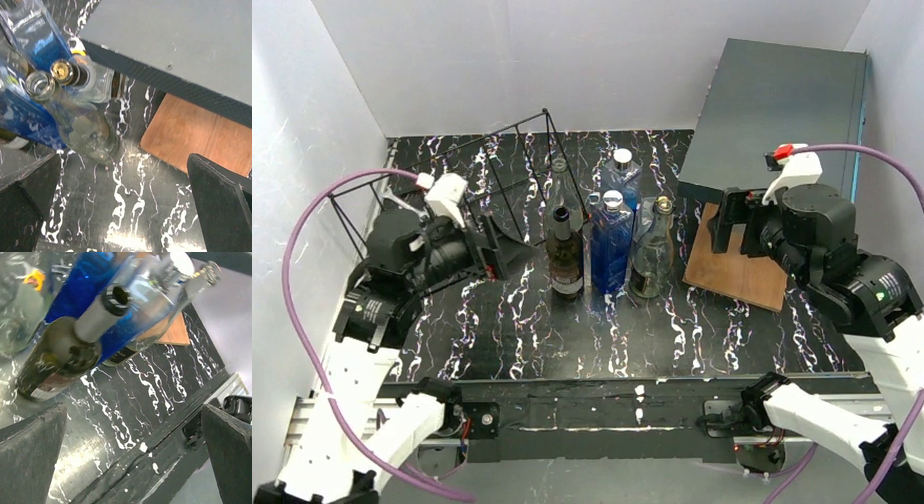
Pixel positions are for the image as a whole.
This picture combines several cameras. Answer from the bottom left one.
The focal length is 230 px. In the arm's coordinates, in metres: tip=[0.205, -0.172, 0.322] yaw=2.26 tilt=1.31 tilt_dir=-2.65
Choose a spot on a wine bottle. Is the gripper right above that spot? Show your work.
Wine bottle: pixel (57, 357)
Going straight down, the gripper lands at: (26, 443)
Error right in the picture ≈ -0.020 m, after correcting for the viewing angle (in raw pixels, the point is right of the landing spot)
Error up in the picture ≈ 0.080 m
Picture right, in the arm's axes = (cos(yaw), sin(yaw)) = (cos(2.26), sin(2.26)) = (-0.636, 0.772)
Picture up, in the arm's axes = (-sin(yaw), cos(yaw)) = (-0.772, -0.636)
Move = error right × picture right + error up × picture up = -0.020 × (-0.636, 0.772) + 0.080 × (-0.772, -0.636) = (-0.049, -0.066) m
Target = tip + move = (0.205, -0.172) + (-0.049, -0.066) = (0.156, -0.238) m
Distance to move = √((-0.049)² + (-0.066)²) = 0.082 m
Lined up (within 0.02 m)? 0.082 ≥ 0.02, so no
